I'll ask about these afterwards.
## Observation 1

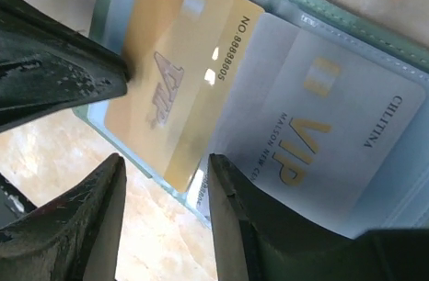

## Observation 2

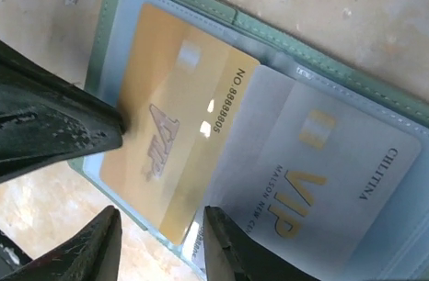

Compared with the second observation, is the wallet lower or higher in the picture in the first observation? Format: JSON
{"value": "higher"}
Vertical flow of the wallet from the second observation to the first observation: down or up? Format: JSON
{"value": "up"}
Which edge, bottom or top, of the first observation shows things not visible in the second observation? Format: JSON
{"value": "bottom"}
